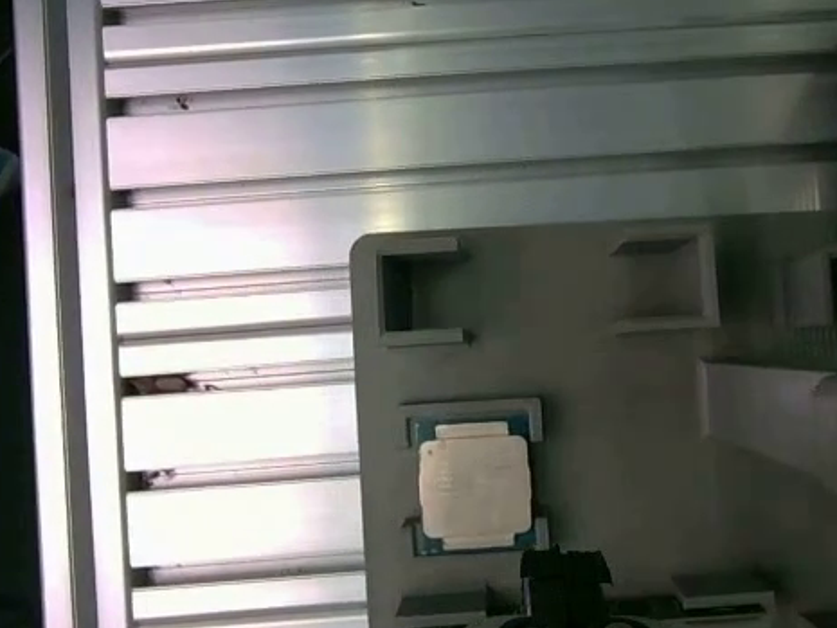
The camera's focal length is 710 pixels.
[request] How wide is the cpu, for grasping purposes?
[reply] about 4.4 centimeters
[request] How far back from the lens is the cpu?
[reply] about 27.8 centimeters
